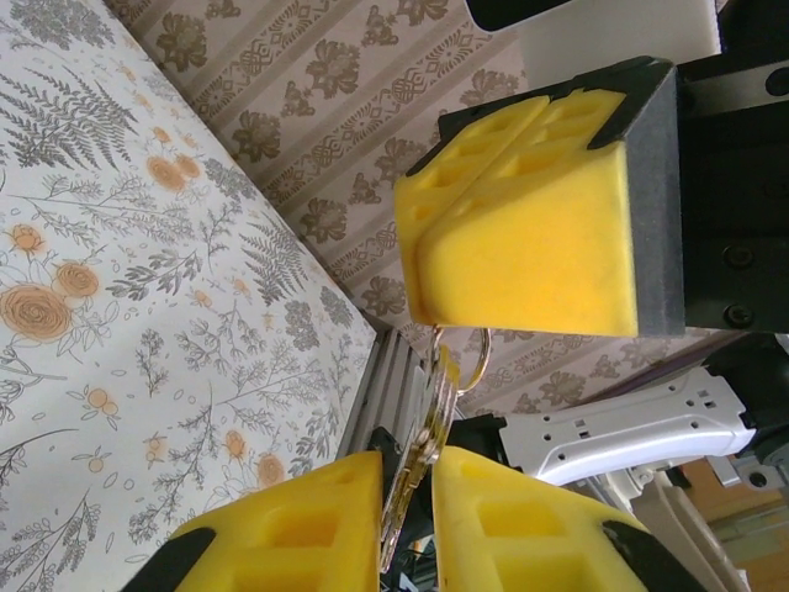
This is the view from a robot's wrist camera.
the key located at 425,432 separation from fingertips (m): 0.016
